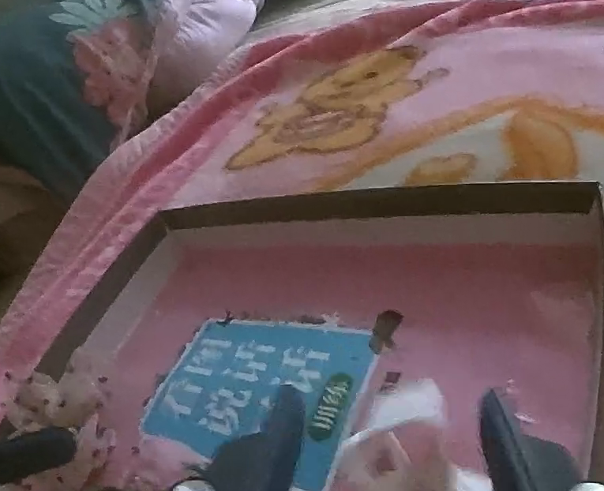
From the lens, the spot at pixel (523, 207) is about 21.3 cm away.
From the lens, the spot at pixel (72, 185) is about 52.7 cm away.
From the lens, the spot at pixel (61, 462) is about 18.6 cm away.
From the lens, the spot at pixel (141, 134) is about 58.5 cm away.
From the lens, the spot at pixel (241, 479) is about 8.3 cm away.
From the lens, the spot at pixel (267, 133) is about 48.2 cm away.
